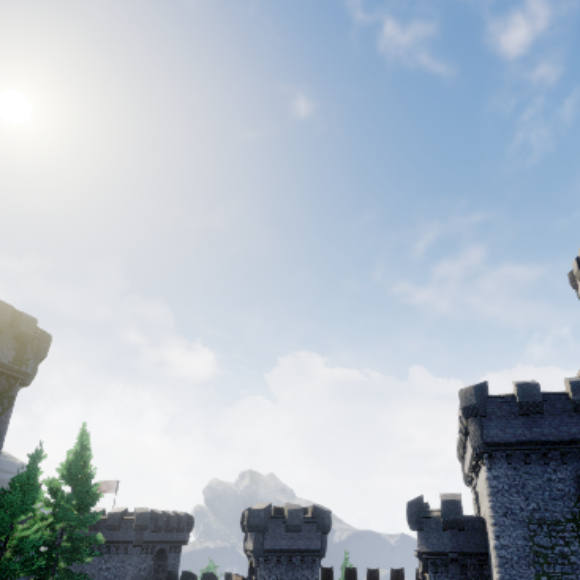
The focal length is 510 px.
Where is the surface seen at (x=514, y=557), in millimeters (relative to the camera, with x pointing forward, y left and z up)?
(26002, -12280, -14567)

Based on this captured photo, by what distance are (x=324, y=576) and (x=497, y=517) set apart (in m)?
21.2

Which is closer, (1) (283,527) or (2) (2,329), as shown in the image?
(2) (2,329)

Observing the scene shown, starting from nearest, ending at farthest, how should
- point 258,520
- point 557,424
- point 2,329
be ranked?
point 557,424, point 2,329, point 258,520

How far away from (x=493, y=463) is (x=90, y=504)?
80.1 feet

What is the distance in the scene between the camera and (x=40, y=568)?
28.8 m

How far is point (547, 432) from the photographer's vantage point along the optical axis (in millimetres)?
27849

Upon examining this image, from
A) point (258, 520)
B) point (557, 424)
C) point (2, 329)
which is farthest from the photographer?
point (258, 520)

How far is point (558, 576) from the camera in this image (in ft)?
82.1

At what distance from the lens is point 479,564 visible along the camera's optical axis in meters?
30.1

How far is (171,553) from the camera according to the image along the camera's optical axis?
189 feet

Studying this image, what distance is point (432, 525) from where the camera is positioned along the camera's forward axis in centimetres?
3273

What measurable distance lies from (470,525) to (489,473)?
522cm

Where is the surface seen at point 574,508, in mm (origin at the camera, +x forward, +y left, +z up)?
(26132, -15730, -12050)

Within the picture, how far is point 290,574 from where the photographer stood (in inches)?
1583

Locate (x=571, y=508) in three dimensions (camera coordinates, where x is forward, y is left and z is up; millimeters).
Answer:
(26177, -15574, -12064)

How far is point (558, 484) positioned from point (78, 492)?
1111 inches

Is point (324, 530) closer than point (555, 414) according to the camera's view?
No

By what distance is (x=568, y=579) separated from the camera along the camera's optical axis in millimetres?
24840

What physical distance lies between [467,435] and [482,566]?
8.29m

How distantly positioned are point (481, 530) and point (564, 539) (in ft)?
19.8

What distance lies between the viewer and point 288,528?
134 feet
